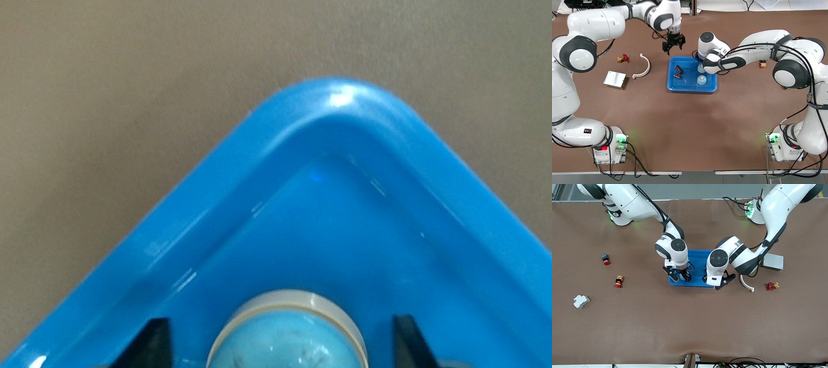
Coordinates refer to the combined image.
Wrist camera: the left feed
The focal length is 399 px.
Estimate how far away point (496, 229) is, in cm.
12.9
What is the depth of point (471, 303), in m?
0.158
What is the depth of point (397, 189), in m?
0.150
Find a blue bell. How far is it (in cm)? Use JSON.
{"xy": [286, 365], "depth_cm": 13.0}
